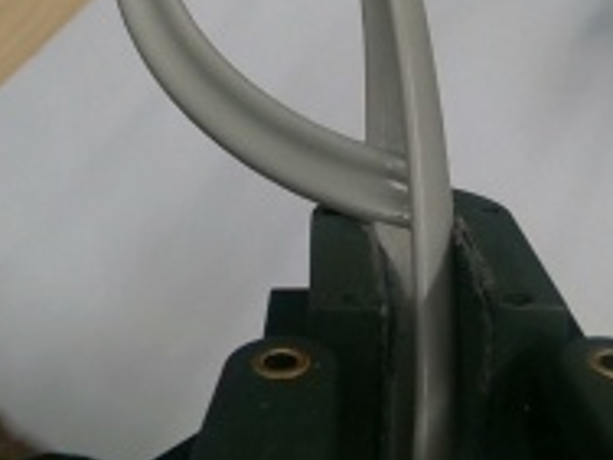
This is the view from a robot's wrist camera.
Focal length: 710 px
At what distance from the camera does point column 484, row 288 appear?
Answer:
8.1 centimetres
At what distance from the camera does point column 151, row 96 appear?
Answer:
44.0 centimetres
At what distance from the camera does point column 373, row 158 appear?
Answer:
10.1 centimetres
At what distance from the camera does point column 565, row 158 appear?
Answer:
40.1 centimetres
